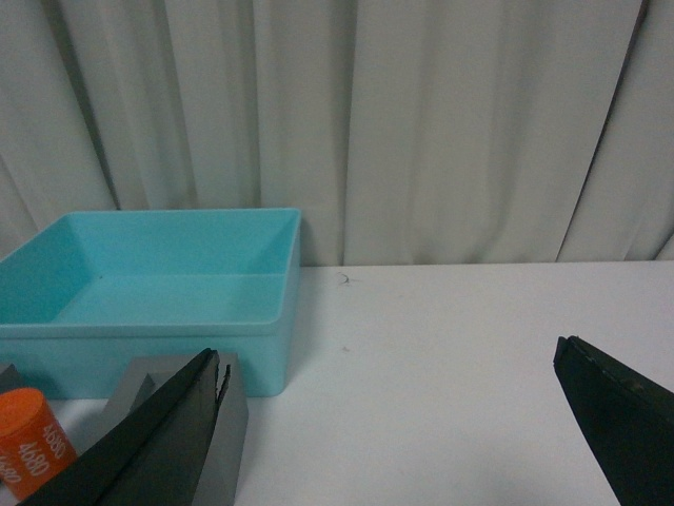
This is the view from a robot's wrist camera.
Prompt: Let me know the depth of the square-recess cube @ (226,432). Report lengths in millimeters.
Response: 315

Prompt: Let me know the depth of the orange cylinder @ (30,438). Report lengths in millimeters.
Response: 301

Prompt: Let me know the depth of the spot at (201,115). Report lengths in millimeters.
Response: 493

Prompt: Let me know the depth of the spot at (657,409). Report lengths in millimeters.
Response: 72

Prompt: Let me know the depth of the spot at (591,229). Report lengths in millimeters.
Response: 596

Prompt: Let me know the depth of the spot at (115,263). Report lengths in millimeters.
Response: 594

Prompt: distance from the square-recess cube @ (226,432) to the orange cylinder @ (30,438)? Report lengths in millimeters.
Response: 140

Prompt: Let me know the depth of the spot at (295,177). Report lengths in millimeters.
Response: 542

